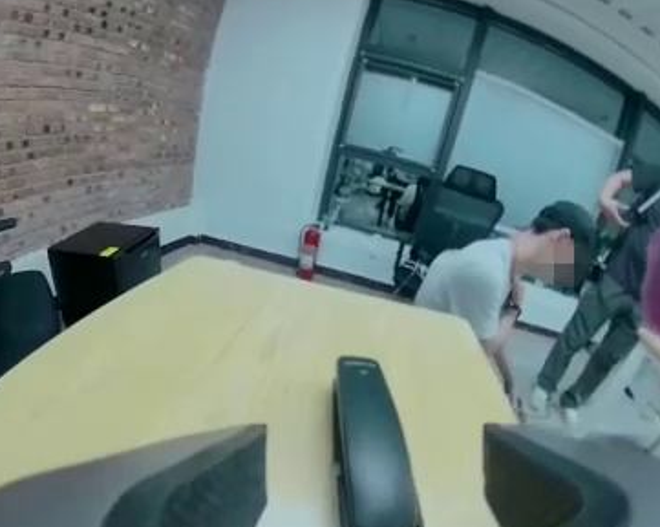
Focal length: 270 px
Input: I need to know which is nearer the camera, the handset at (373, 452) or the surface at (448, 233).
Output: handset at (373, 452)
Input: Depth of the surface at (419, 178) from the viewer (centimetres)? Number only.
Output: 230
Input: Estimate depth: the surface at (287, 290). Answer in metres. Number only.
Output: 0.53
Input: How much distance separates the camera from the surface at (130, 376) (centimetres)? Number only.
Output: 26
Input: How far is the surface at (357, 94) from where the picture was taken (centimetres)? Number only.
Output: 217
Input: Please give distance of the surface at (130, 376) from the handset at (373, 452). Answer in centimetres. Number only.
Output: 27
